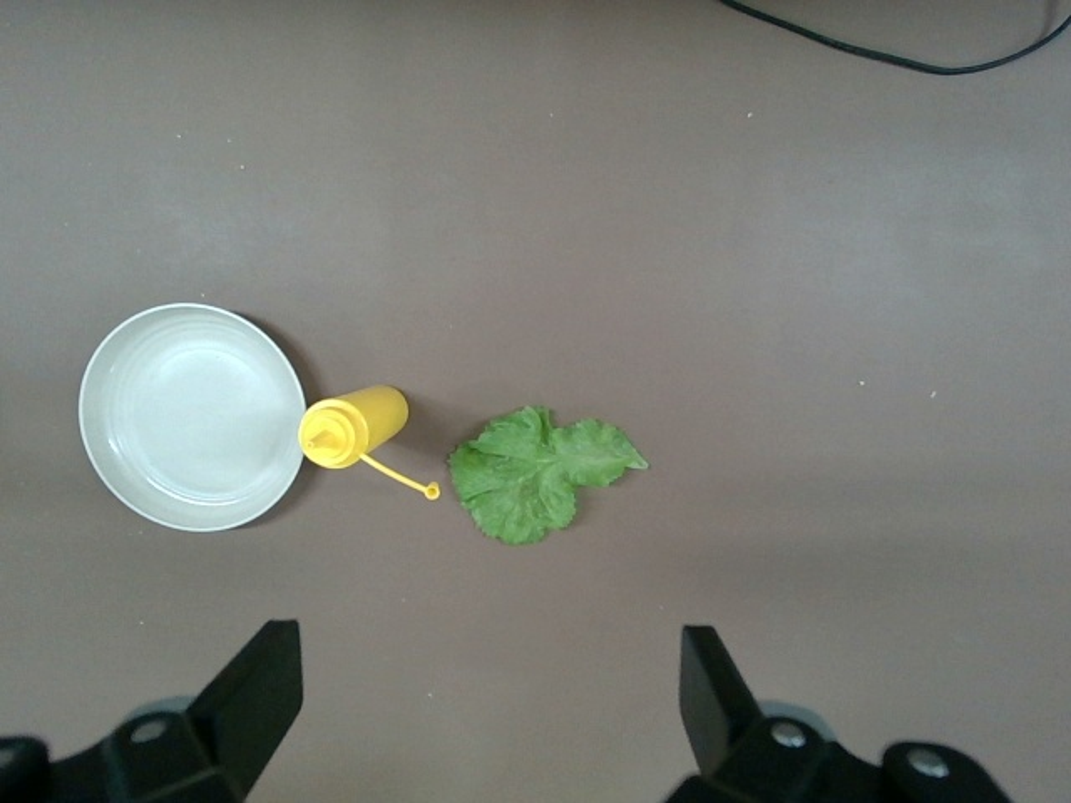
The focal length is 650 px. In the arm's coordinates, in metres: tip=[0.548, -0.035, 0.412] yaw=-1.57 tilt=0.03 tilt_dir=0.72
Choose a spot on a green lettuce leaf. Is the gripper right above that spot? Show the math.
Green lettuce leaf: at (519, 475)
Going straight down, the gripper lands at: (530, 429)
Offset right in the image ~ -0.011 m
Offset up in the image ~ -0.040 m
Image right, in the arm's axes = (cos(yaw), sin(yaw)) = (cos(-1.57), sin(-1.57)) = (0.001, -1.000)
Image up, in the arm's axes = (-sin(yaw), cos(yaw)) = (1.000, 0.001)
Move = offset right * image right + offset up * image up = -0.011 * (0.001, -1.000) + (-0.040) * (1.000, 0.001) = (-0.040, 0.011) m
Target = tip + move = (0.548, -0.035) + (-0.040, 0.011) = (0.508, -0.024) m
Length of the move = sqrt((-0.040)**2 + 0.011**2) = 0.041 m
Lined up (within 0.02 m)? 0.041 >= 0.02, so no
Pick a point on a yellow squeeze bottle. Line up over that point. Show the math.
Yellow squeeze bottle: at (343, 427)
Going straight down, the gripper lands at: (530, 429)
Offset right in the image ~ -0.119 m
Offset up in the image ~ 0.022 m
Image right, in the arm's axes = (cos(yaw), sin(yaw)) = (cos(-1.57), sin(-1.57)) = (0.001, -1.000)
Image up, in the arm's axes = (-sin(yaw), cos(yaw)) = (1.000, 0.001)
Move = offset right * image right + offset up * image up = -0.119 * (0.001, -1.000) + 0.022 * (1.000, 0.001) = (0.022, 0.119) m
Target = tip + move = (0.548, -0.035) + (0.022, 0.119) = (0.570, 0.084) m
Length of the move = sqrt(0.022**2 + 0.119**2) = 0.121 m
Already lined up (within 0.02 m)? 0.121 >= 0.02, so no
